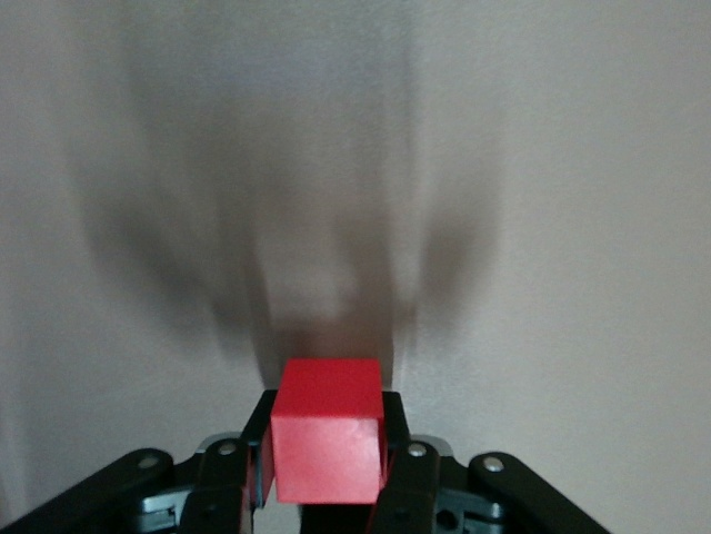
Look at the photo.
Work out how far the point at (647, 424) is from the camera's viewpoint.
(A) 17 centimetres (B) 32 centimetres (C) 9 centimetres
A
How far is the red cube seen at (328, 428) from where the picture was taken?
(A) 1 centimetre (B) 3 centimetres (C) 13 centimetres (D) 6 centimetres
C
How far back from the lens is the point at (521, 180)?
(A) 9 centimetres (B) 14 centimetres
B
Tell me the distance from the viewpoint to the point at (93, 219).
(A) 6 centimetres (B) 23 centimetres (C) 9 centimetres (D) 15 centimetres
D
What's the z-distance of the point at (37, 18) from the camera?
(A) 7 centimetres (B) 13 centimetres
B
